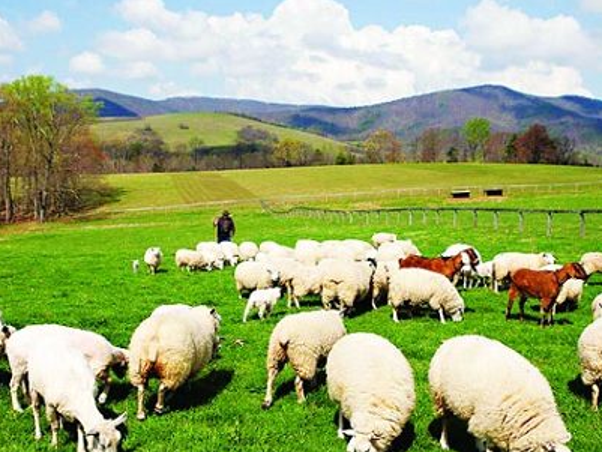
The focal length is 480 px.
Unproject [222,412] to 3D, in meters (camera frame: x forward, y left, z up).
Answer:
(7.38, 1.18, -2.85)

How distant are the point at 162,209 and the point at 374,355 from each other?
57829mm

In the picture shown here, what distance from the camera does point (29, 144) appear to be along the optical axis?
56.3 metres

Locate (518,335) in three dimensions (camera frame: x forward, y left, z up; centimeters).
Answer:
(988, -464, -234)

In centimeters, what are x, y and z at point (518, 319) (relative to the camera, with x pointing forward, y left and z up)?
(1116, -524, -224)

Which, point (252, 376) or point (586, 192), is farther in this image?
point (586, 192)

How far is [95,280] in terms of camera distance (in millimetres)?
19005

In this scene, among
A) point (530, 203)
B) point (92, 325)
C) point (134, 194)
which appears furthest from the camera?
point (134, 194)

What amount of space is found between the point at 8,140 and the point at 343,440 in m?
59.2

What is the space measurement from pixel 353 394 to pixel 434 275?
621cm

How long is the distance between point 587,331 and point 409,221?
1105 inches

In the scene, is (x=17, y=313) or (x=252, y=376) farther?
(x=17, y=313)

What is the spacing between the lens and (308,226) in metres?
37.9

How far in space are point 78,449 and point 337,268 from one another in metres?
7.47

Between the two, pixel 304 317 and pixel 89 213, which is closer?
pixel 304 317

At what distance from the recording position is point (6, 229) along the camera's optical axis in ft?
174

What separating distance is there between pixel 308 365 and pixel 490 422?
3104 mm

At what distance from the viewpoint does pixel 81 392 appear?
6.63 m

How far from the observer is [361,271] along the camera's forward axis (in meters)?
12.6

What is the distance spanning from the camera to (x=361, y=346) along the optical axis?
7.02 meters

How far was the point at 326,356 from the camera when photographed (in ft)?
26.7

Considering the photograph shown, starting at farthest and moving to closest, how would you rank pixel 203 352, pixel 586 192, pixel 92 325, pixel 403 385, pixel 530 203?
1. pixel 586 192
2. pixel 530 203
3. pixel 92 325
4. pixel 203 352
5. pixel 403 385

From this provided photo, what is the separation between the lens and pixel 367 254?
54.4ft
